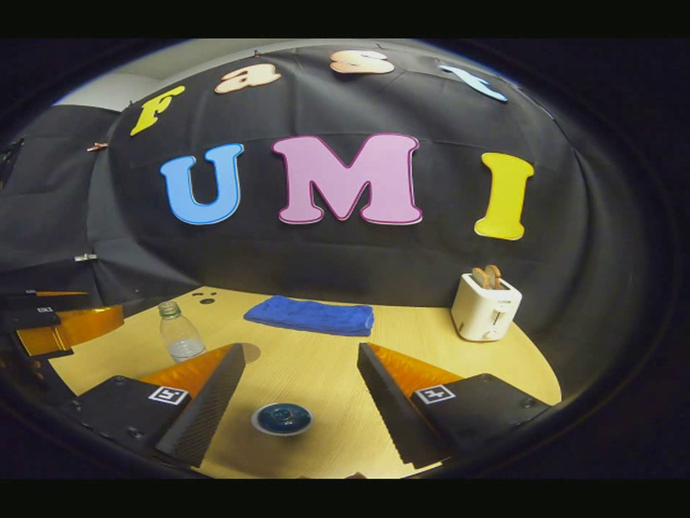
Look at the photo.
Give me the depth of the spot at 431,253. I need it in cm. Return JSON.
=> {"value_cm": 61.5}
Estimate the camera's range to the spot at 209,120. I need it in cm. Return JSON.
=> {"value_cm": 50.9}
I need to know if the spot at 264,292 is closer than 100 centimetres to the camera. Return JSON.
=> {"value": true}
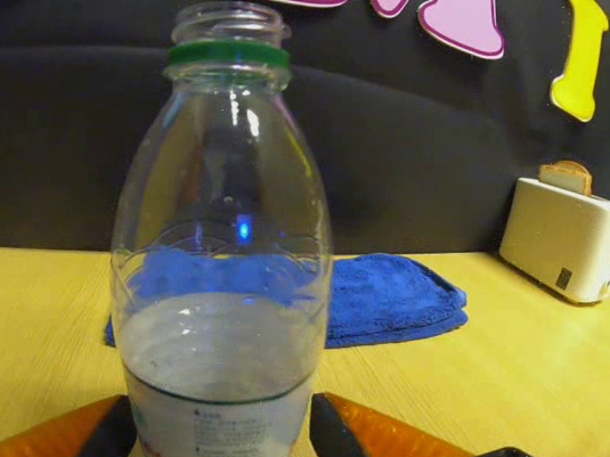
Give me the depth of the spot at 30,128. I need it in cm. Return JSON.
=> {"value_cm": 27.8}
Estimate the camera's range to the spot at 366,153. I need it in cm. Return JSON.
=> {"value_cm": 40.7}
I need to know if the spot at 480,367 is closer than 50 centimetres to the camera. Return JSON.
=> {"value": true}
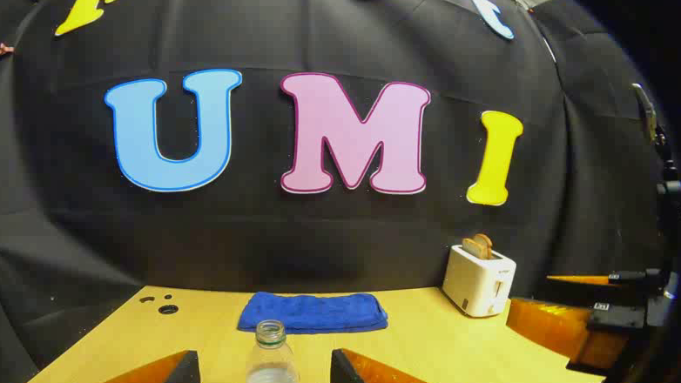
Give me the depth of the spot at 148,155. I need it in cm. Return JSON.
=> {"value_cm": 49.9}
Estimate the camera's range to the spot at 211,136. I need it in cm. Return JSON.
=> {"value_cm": 53.0}
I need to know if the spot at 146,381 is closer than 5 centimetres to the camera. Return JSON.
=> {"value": false}
